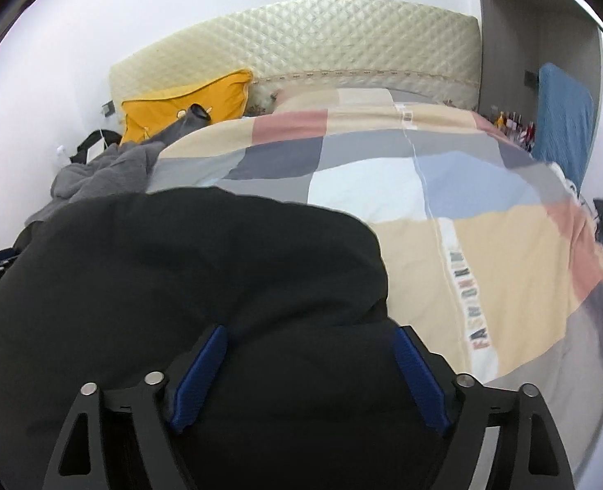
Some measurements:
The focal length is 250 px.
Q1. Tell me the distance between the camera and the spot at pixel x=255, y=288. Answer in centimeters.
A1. About 13.8 centimeters.

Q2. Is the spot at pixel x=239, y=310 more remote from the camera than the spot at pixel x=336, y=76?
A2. no

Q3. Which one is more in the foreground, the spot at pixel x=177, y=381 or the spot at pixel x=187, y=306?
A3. Closer: the spot at pixel x=177, y=381

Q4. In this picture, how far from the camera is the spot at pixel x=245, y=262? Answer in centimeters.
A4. 14.1 centimeters from the camera.

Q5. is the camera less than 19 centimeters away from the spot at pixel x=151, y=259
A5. yes

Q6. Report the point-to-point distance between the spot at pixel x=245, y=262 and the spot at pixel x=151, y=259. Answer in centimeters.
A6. Straight line: 5.8 centimeters.

